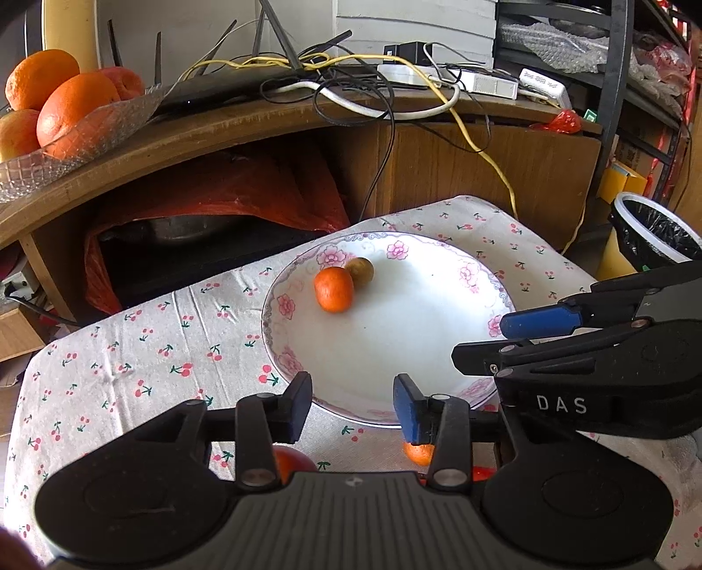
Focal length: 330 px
> Is the measured width of the mandarin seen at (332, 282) above 0.67 in? Return JSON.
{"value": true}
> What should the robot do to move the brown fruit seen at (362, 270) to where the mandarin seen at (332, 282) is? Give the distances along the camera's left/right, up/down and forward/back. (Unit: inches) No need to be exact. Positive means left and down and forward. Return JSON.
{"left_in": 1, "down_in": 0, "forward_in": -1}
> camera frame: the location of the white floral bowl seen at (430, 297) relative to the mandarin seen at (332, 282), as left/right, up/down, forward/back distances? (Unit: inches) No need to be exact. Use signs: + is left and down and forward. Return JSON.
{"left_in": -3, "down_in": 0, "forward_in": 1}
